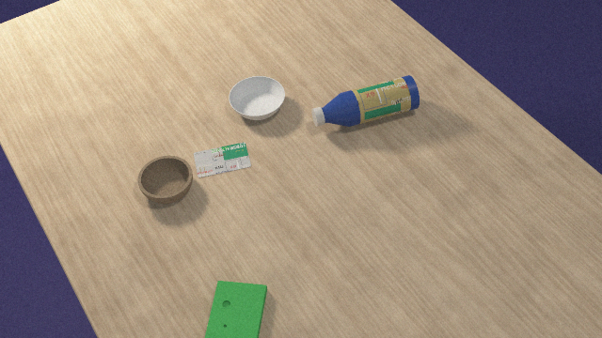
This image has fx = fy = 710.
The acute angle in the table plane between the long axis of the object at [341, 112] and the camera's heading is 75 deg.
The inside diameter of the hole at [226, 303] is 1.1 centimetres.
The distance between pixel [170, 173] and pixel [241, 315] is 28.8 centimetres.
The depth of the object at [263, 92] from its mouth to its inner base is 2.4 centimetres.
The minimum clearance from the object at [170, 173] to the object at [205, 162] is 1.3 centimetres.
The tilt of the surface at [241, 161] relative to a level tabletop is 0 deg.
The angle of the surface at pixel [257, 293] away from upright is 90 deg.
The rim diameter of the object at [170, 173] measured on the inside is 7.4 centimetres.
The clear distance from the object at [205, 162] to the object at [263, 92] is 4.3 centimetres.
